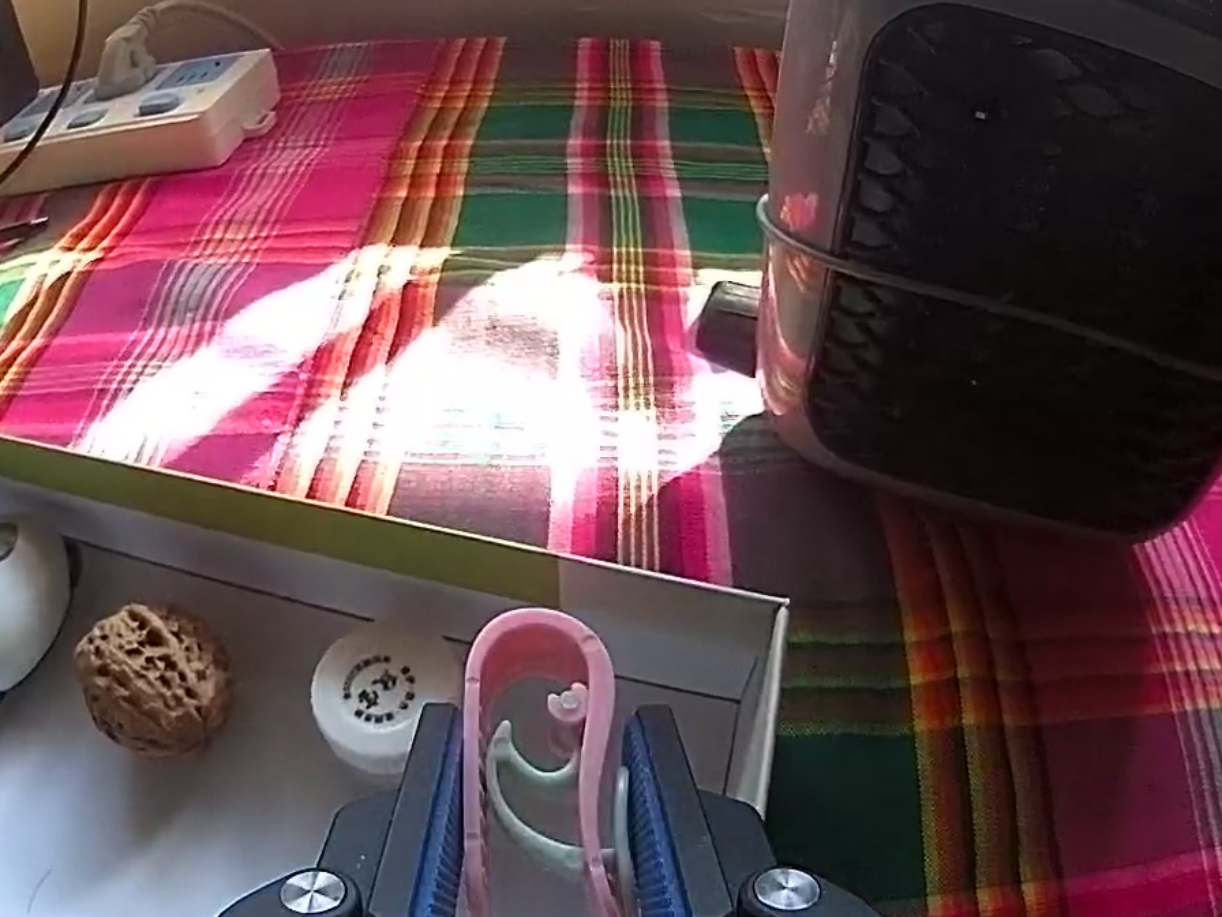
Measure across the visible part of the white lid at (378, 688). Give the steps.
True size: about 2.5 cm
Opposite edges: (333, 754), (416, 634)
Size in the image = sqrt((416 - 333)^2 + (754 - 634)^2) = 146 px
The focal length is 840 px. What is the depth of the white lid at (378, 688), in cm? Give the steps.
Depth = focal length * true size / size in the image = 840 * 2.5 / 146 = 14.4 cm
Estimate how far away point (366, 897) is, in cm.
8.0
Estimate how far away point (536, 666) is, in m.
0.13
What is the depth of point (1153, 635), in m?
0.16
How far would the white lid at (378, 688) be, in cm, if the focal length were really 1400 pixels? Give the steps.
Depth = focal length * true size / size in the image = 1400 * 2.5 / 146 = 24.0 cm
